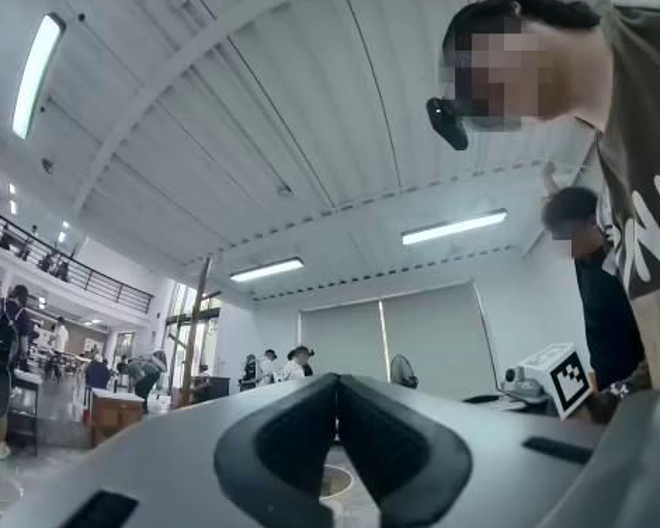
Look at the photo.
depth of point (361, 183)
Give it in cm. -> 203
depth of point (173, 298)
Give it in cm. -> 580
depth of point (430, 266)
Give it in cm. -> 368
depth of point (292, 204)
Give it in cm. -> 223
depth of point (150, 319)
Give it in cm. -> 548
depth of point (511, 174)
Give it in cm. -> 175
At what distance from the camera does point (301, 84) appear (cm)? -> 121
